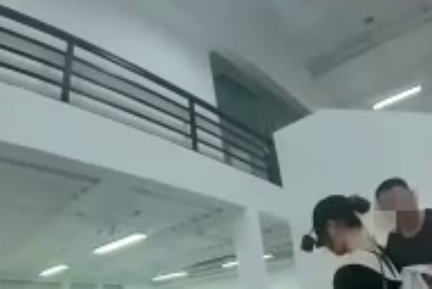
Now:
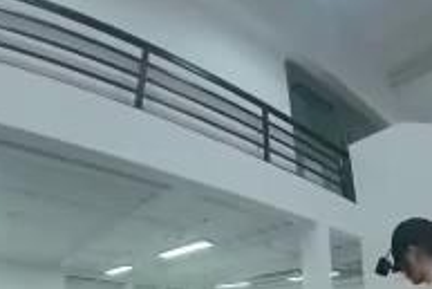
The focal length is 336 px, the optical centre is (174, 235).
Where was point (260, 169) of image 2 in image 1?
[189, 158]
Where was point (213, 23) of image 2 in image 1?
[138, 16]
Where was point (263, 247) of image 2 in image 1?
[196, 236]
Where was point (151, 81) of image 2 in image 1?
[76, 74]
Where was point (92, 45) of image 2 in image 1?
[16, 39]
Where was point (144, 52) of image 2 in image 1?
[69, 45]
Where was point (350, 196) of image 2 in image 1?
[276, 180]
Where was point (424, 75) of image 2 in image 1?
[343, 64]
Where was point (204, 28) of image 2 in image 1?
[130, 20]
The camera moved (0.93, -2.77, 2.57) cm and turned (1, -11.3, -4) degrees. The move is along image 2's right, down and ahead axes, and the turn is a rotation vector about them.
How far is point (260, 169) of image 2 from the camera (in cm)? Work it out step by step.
Same point in image 1: (189, 158)
Lens distortion: small
Without the rotation = (189, 158) rotated by (-1, 11.3, 4) degrees = (262, 166)
Parallax in y = 166 − 169 = -3 px, too small to triangulate
Depth ≈ 319.3 cm
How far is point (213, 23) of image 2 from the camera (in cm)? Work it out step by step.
Same point in image 1: (138, 16)
Lens distortion: too large to triangulate
Depth ≈ 388.4 cm
